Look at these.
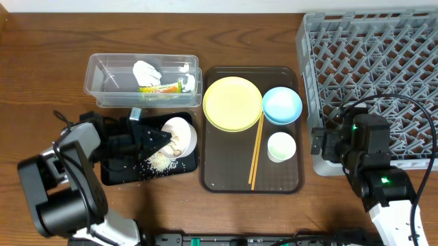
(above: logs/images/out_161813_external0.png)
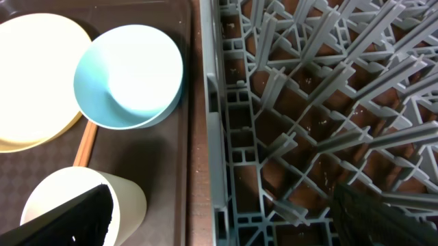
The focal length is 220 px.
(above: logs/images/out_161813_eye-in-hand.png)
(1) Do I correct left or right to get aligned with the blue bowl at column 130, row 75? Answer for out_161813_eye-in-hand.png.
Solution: Left
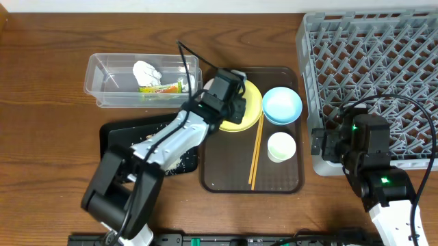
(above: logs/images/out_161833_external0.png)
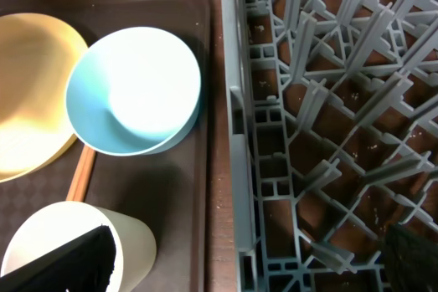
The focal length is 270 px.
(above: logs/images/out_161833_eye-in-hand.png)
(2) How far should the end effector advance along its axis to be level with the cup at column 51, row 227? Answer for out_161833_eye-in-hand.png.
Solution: 0.065 m
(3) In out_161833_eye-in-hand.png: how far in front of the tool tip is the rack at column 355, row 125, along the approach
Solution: 0.163 m
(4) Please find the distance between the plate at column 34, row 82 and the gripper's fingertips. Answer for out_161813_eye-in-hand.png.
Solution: 0.323 m
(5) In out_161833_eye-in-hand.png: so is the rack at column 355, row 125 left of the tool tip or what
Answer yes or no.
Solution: No
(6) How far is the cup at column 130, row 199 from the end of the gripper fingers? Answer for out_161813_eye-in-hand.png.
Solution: 0.134 m
